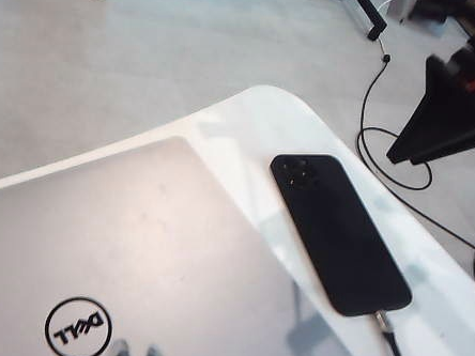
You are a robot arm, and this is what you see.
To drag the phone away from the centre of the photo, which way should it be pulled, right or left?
right

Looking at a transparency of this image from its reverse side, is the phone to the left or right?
left

